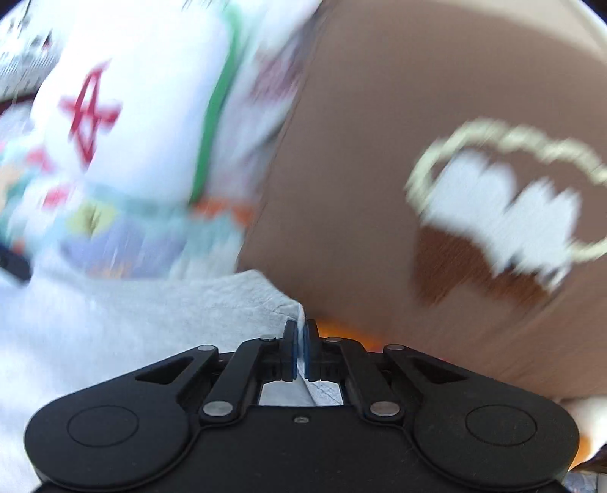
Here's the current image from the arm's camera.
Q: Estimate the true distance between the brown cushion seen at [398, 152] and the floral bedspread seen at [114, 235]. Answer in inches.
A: Close to 9.2 in.
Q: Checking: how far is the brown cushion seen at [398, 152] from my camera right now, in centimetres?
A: Close to 14.4 cm.
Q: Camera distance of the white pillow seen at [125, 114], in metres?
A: About 0.206 m.
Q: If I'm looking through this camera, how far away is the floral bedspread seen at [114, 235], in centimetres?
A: About 21.0 cm from the camera.
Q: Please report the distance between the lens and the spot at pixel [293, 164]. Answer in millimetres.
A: It's roughly 187 mm from the lens.
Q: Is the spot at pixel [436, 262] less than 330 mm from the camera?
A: yes
